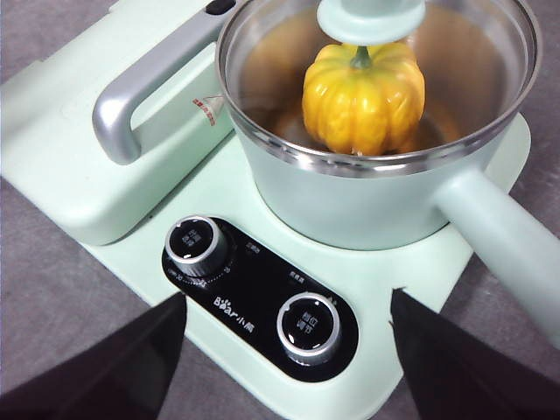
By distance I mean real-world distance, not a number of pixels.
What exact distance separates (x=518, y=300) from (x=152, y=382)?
0.15m

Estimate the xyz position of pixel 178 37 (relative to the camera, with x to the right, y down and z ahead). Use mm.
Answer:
(-68, -109, 251)

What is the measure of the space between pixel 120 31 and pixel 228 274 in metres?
0.23

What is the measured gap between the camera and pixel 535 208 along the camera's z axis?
0.979 ft

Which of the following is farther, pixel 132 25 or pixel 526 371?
pixel 132 25

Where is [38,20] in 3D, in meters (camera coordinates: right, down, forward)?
(-0.326, -0.247, 0.516)

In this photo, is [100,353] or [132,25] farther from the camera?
[132,25]

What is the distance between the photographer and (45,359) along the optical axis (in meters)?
0.28

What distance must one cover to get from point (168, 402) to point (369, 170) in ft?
0.67

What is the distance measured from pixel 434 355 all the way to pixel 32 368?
0.978 ft

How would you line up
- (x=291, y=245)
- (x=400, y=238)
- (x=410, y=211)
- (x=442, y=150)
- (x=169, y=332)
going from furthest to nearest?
(x=291, y=245), (x=400, y=238), (x=410, y=211), (x=442, y=150), (x=169, y=332)

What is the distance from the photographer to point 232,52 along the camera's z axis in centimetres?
21.8

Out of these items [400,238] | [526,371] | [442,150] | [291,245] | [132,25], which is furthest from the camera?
[132,25]

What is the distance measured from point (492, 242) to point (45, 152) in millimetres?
272

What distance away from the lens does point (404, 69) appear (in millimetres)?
242

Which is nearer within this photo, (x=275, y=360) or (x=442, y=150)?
(x=442, y=150)

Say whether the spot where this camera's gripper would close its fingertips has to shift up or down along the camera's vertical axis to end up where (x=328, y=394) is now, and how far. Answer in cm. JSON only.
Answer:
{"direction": "down", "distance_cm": 6.5}

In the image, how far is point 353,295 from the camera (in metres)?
0.23

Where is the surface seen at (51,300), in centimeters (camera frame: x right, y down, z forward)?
(-18.3, 7.1, 30.8)

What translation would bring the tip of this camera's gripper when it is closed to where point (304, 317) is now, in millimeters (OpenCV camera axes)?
(8, 26, 80)

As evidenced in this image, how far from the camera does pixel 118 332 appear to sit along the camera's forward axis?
0.10 meters

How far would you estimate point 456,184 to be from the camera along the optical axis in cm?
18.1

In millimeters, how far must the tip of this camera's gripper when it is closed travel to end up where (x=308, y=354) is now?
83

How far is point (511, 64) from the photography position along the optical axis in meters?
0.20

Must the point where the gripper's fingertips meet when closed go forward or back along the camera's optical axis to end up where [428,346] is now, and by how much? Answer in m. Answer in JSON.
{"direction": "back", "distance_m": 0.029}

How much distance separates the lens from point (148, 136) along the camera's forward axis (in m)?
0.26

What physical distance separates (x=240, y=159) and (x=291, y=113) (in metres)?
0.05
